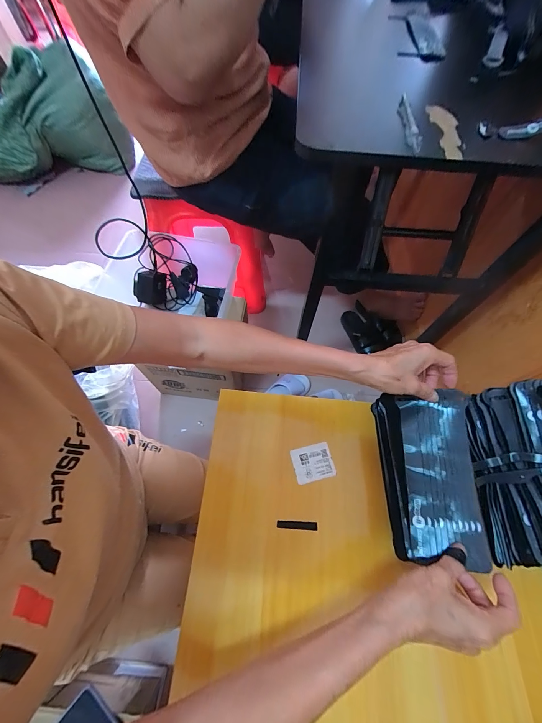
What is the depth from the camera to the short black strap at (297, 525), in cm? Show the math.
Edge pixels: (276, 524), (317, 526)
True size parallel to the image plane ≈ 5.6 cm
Apparent size = √((317 − 276)² + (526 − 524)²) = 41 px
Focal length ≈ 280 px
Depth = focal length × true size ÷ apparent size = 280 × 5.6 ÷ 41 = 38.2 cm
